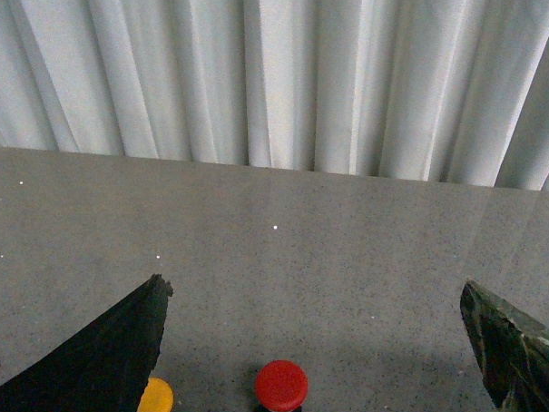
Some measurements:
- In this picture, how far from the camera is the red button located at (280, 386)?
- It's roughly 24.8 centimeters from the lens.
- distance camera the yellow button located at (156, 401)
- 24.4 centimeters, roughly.
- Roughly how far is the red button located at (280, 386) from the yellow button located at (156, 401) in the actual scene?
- 8.6 centimeters or so.
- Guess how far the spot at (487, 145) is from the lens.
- Roughly 60.1 centimeters from the viewpoint.
